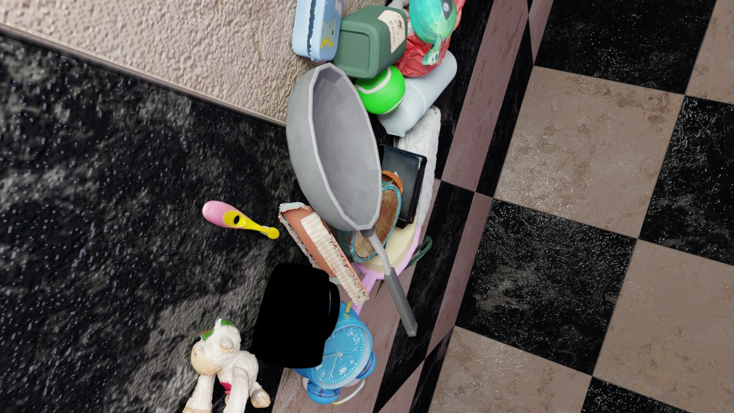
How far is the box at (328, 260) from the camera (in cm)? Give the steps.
Opposite edges: (288, 203), (361, 304)
Real size: about 15.0 cm
Apparent size = sqrt((361 - 288)^2 + (304 - 203)^2) = 125 px
Focal length: about 530 px
Depth = focal length * real size / apparent size = 530 * 15.0 / 125 = 63.6 cm
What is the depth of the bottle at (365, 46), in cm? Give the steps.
Opposite edges: (337, 43), (406, 43)
Real size: about 8.0 cm
Apparent size = 406 - 337 = 69 px
Depth = focal length * real size / apparent size = 530 * 8.0 / 69 = 61.4 cm
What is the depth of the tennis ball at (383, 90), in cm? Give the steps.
Opposite edges: (361, 100), (405, 83)
Real size: about 6.0 cm
Apparent size = sqrt((405 - 361)^2 + (100 - 83)^2) = 47 px
Depth = focal length * real size / apparent size = 530 * 6.0 / 47 = 67.7 cm
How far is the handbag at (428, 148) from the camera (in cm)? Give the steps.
Opposite edges: (432, 106), (417, 226)
Real size: about 21.2 cm
Apparent size = sqrt((432 - 417)^2 + (226 - 106)^2) = 121 px
Depth = focal length * real size / apparent size = 530 * 21.2 / 121 = 92.9 cm
